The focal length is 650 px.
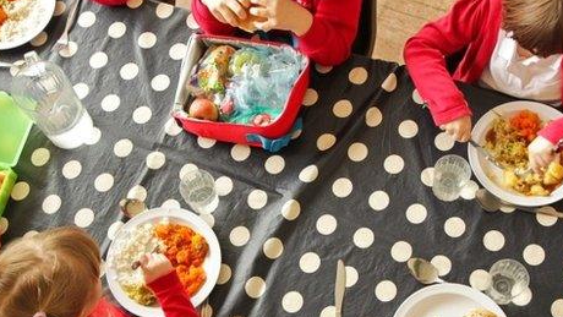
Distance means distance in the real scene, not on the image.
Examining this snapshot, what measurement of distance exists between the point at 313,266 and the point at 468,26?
2.50 feet

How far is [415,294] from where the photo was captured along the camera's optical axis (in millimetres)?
1440

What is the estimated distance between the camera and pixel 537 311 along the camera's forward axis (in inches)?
55.4

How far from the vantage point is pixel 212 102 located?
1.69 m

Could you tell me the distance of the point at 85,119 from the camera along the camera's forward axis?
1.73 metres

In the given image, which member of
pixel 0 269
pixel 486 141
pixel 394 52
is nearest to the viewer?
pixel 0 269

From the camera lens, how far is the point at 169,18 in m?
1.86

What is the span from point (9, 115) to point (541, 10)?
4.59 ft

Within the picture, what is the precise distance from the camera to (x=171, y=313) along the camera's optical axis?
145 centimetres

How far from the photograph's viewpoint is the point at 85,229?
1.65 meters

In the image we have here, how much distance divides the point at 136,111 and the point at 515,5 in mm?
1000

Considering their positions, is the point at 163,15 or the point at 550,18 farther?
the point at 163,15

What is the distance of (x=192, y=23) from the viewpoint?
6.06 ft

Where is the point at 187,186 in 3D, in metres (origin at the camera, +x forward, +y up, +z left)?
(1.64, -0.07, 0.24)

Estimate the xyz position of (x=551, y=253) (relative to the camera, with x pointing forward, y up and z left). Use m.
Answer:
(1.45, -0.22, -0.61)

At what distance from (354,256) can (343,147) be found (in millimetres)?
286

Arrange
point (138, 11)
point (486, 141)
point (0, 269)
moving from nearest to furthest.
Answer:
point (0, 269) < point (486, 141) < point (138, 11)

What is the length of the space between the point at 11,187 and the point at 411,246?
1048mm

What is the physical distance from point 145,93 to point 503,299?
1.06 m

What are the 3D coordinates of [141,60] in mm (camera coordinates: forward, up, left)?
(1817, 274, 392)

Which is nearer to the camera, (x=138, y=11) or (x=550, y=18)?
(x=550, y=18)

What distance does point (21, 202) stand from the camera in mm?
1702

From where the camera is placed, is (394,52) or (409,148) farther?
(394,52)
